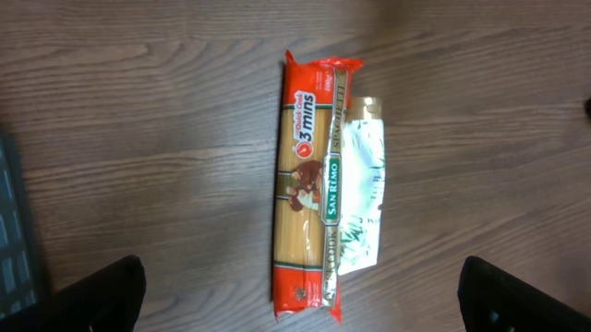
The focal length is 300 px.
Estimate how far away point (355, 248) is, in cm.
34.6
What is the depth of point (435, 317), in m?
0.42
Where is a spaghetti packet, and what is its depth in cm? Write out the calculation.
Pixel: (307, 250)
Edge pixels: (304, 308), (324, 59)
Size in pixels = √((324 - 304)² + (308 - 59)²) = 250 px
Real size ≈ 28.3 cm
Distance from the camera = focal length × real size / size in pixels = 300 × 28.3 / 250 = 34.0 cm
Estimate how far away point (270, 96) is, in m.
0.36
